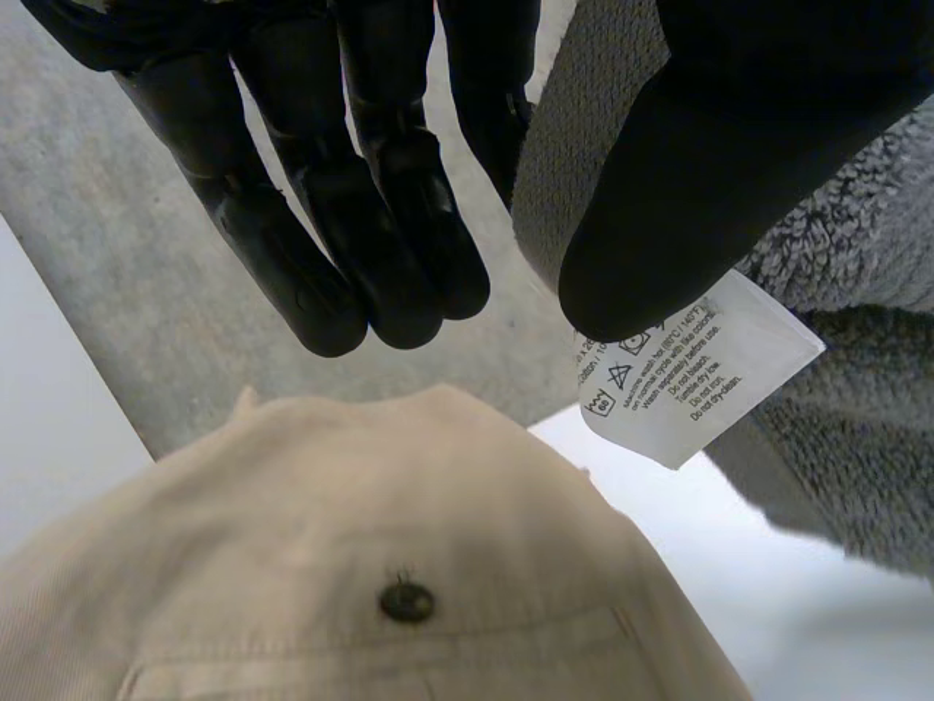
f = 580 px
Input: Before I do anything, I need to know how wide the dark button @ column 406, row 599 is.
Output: Roughly 15 mm
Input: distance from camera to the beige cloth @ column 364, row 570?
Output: Roughly 179 mm
